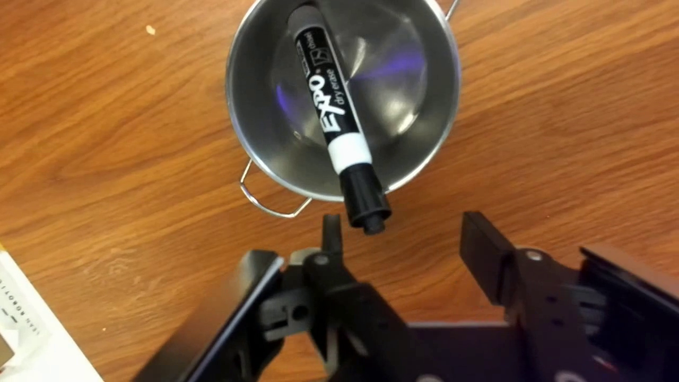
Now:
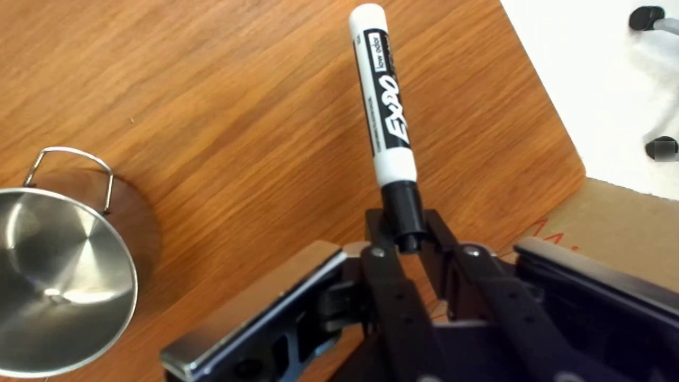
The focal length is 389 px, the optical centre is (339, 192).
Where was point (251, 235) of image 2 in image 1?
[513, 134]
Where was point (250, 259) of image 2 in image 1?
[500, 162]
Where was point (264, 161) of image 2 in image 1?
[572, 45]
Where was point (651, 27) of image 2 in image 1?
out of view
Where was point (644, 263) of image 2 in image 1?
out of view
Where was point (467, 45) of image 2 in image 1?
out of view
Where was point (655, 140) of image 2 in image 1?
out of view
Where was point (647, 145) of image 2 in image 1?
out of view
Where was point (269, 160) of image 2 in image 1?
[578, 46]
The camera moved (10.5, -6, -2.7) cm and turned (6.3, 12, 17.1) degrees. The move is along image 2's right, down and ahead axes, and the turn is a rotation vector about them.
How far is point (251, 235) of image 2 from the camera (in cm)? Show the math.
Same point in image 1: (513, 134)
Lens distortion: small
With the camera's turn undone = (513, 134) rotated by (-6.3, -12, -17.1) degrees = (405, 146)
Disparity in x = 405 - 251 = 154 px
Pixels from centre = 405 - 339 = 66 px
Depth = (focal length * move right - pixels from centre * move ahead) / disparity = (389 * 10.5 - 66 * (-2.7)) / 154 = (4084.5 - (-178.2)) / 154 = 4262.7 / 154 = 27.7 cm
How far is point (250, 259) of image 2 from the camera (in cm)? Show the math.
Same point in image 1: (500, 162)
Lens distortion: small
With the camera's turn undone = (500, 162) rotated by (-6.3, -12, -17.1) degrees = (403, 173)
Disparity in x = 403 - 250 = 153 px
Pixels from centre = 403 - 339 = 64 px
Depth = (focal length * move right - pixels from centre * move ahead) / disparity = (389 * 10.5 - 64 * (-2.7)) / 153 = (4084.5 - (-172.8)) / 153 = 4257.3 / 153 = 27.8 cm
